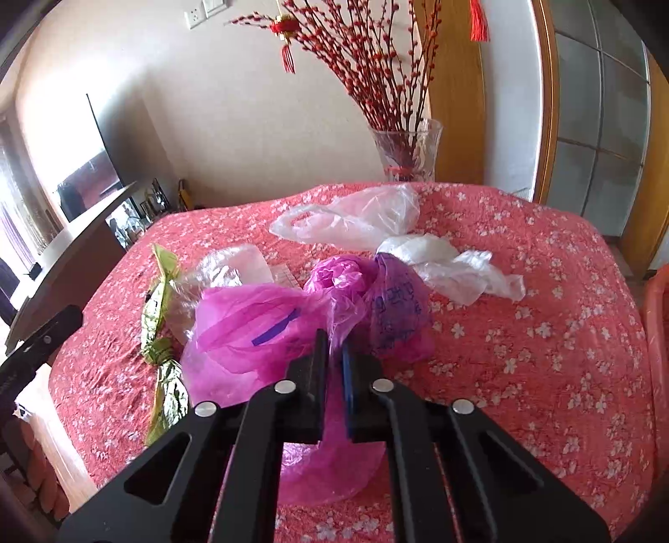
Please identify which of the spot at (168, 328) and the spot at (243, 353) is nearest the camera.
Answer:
spot at (243, 353)
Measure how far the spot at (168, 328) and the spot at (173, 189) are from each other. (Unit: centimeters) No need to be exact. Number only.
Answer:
111
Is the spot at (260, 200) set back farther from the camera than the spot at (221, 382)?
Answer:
yes
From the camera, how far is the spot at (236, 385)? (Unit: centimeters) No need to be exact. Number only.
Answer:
11
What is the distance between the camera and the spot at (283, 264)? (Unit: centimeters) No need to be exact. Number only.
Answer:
23
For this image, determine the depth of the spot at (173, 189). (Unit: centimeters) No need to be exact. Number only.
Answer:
99
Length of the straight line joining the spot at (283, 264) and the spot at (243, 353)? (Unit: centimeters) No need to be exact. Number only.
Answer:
12
